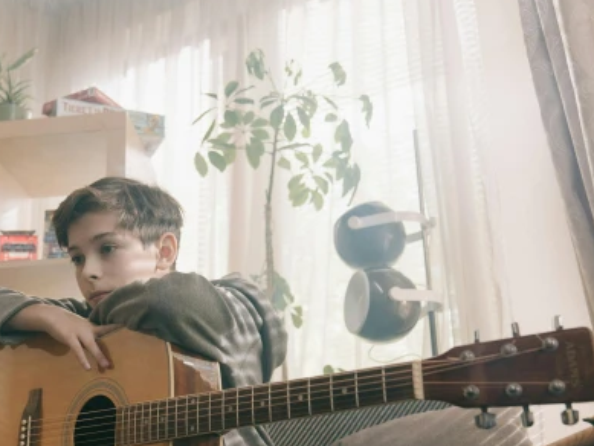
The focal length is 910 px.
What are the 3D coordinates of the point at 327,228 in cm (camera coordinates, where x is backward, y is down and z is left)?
(-250, 2, -8)

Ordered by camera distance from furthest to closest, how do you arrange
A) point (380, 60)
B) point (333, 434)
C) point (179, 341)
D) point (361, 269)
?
point (380, 60), point (361, 269), point (333, 434), point (179, 341)

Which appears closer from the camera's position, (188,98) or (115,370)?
(115,370)

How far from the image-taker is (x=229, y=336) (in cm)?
143

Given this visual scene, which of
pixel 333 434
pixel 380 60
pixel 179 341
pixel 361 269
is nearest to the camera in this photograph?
pixel 179 341

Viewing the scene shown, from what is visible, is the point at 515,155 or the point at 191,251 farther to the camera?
the point at 191,251

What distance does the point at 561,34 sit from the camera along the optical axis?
5.40 feet

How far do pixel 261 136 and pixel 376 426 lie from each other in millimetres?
1141

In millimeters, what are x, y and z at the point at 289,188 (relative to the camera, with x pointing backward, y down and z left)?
(-2485, -93, 22)

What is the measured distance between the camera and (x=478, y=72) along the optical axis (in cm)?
238

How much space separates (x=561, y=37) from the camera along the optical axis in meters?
1.65

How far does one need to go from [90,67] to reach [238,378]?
2150mm

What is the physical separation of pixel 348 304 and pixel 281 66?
3.22 ft

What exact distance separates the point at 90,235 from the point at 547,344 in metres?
0.91

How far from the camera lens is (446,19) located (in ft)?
8.21

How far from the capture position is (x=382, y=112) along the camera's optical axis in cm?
255

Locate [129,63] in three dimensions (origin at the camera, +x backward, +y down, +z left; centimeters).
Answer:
(-321, -56, 59)

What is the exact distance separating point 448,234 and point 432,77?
45cm

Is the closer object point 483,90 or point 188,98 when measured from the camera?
point 483,90

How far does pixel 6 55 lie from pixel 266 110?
3.78 ft

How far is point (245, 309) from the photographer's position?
1497mm

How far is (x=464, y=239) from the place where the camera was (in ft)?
7.41

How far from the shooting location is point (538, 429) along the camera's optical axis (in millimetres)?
1926
